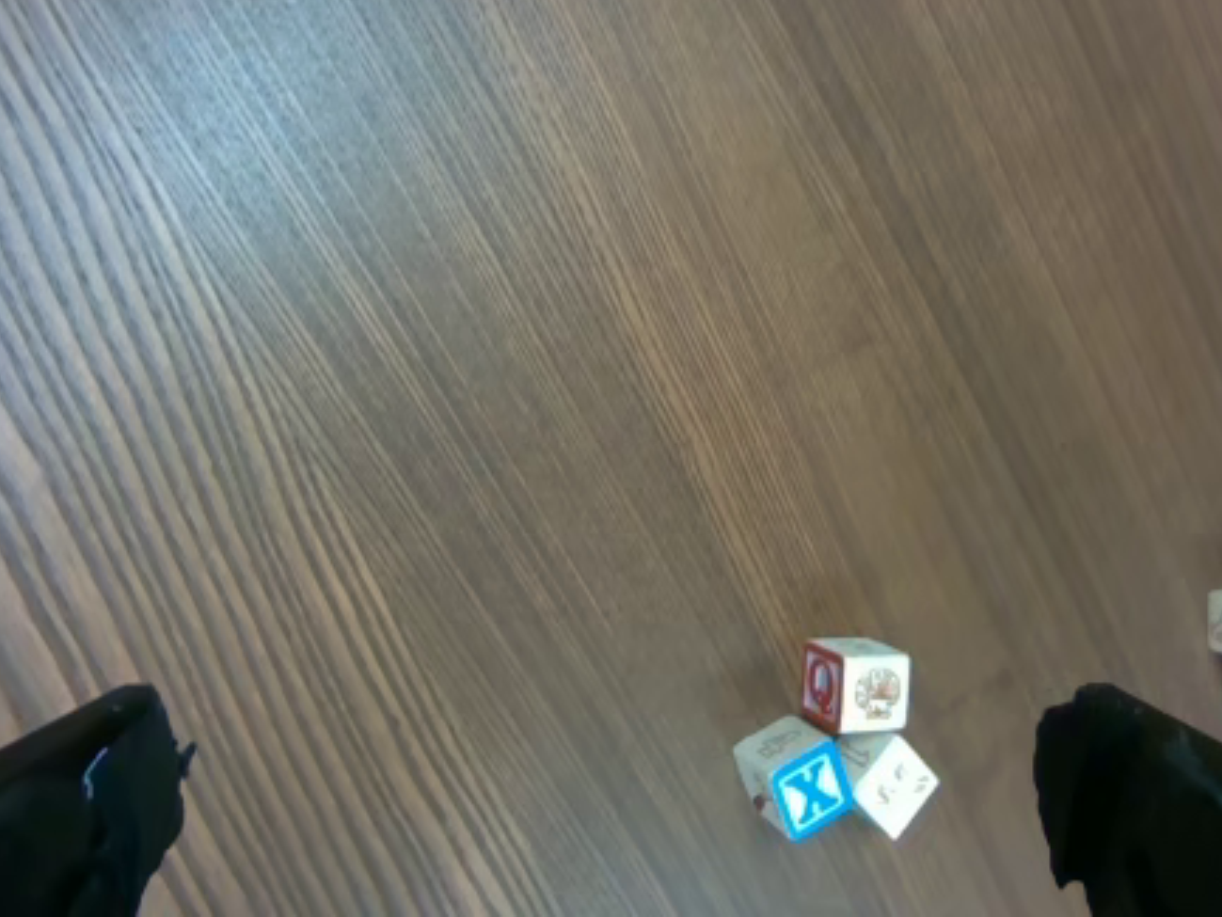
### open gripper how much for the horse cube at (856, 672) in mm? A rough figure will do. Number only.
39

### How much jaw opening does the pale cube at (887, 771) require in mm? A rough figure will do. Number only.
39

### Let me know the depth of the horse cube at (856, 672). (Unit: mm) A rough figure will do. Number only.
350

